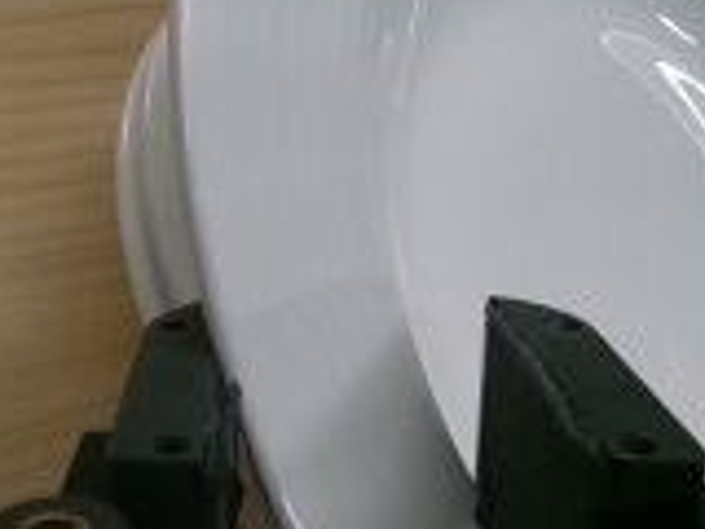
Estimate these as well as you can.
- Of the surface at (500,213) and the surface at (337,310), which sits deeper in the scene?
- The surface at (500,213)
- Need depth of the surface at (482,443) from the camera.
- 100 millimetres
- How far is the surface at (297,465) from where the picture was taken?
- 90 millimetres
- How far is the surface at (482,443) to the surface at (429,2)?
- 93 millimetres
- In three-dimensional space, how far apart are the surface at (561,94) and the surface at (297,465)?
- 118 millimetres
